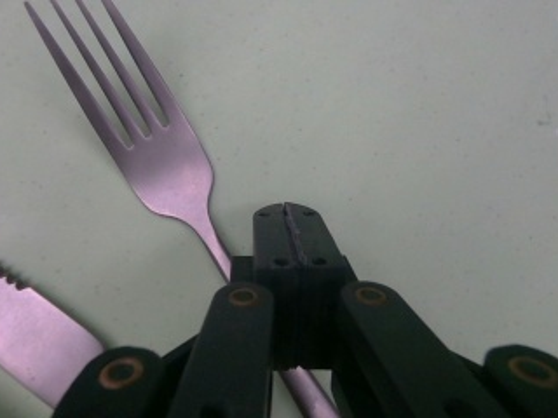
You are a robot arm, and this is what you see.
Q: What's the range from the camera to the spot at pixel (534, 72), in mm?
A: 131
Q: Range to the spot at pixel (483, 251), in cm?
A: 12.2
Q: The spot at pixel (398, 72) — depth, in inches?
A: 4.9
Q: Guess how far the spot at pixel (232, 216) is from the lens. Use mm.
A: 111
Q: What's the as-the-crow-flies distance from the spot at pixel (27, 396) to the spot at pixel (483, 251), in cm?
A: 14.0
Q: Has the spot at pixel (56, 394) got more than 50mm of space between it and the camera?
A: Yes
